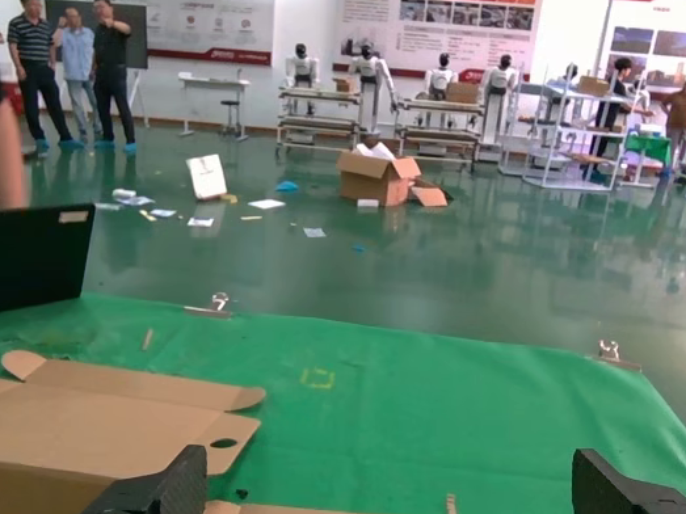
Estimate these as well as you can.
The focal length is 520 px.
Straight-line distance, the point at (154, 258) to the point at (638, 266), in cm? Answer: Estimated: 288.0 cm.
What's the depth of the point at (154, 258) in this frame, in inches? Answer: Looks like 111.8 in.
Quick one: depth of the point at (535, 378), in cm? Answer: The point at (535, 378) sits about 67.6 cm away.
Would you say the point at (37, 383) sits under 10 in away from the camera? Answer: no
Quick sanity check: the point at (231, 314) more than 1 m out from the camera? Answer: no
